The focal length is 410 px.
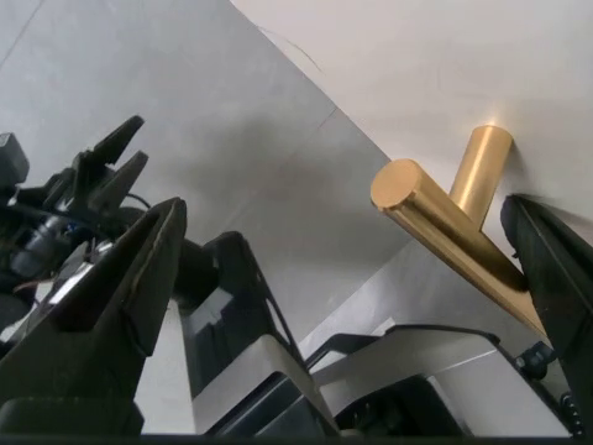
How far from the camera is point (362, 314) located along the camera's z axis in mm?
999

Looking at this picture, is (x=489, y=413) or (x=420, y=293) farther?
(x=420, y=293)

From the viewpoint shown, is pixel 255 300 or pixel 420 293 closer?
pixel 255 300

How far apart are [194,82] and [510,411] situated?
2.280 ft

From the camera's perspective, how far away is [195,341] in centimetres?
59.7

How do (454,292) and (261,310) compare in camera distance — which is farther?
(454,292)

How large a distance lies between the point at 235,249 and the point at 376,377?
34.9 cm

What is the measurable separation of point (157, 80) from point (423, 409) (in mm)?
676

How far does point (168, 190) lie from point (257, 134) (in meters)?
0.18

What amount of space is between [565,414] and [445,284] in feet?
1.02

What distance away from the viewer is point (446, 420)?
26.34 inches

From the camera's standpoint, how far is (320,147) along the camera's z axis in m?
0.70

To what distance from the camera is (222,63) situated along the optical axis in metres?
0.57

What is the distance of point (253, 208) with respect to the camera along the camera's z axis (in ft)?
2.49

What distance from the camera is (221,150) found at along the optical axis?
66.2cm

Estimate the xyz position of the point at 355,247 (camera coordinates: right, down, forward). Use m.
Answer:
(0.129, 0.055, 0.879)

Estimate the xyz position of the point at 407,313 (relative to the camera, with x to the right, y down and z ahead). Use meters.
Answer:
(0.246, 0.202, 0.891)

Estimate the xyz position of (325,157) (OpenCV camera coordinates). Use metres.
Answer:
(0.052, -0.114, 0.715)

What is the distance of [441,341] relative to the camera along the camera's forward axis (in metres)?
0.71

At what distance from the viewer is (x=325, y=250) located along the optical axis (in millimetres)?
870

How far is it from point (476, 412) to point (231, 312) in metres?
0.43
